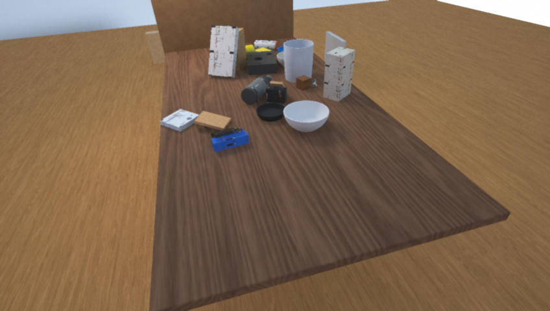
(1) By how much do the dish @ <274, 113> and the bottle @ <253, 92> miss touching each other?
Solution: 2 in
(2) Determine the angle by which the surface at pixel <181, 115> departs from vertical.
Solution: 84 degrees
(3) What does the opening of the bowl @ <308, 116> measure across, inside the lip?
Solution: 6 in
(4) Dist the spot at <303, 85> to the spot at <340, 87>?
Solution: 7 in
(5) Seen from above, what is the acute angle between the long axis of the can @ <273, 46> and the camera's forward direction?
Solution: 69 degrees
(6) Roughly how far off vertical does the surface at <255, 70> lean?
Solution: 0 degrees
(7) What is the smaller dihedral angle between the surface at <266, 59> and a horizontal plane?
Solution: 0 degrees
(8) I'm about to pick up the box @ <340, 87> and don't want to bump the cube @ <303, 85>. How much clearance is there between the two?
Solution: 4 in
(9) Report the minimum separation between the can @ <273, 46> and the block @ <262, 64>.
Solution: 5 in
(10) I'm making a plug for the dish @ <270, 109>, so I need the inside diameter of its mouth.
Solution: 4 in
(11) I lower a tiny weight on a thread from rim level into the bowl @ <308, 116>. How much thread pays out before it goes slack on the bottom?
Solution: 2 in
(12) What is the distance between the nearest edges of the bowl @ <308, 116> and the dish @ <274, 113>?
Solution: 1 in
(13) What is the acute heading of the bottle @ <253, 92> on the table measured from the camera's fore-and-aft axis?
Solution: 25 degrees
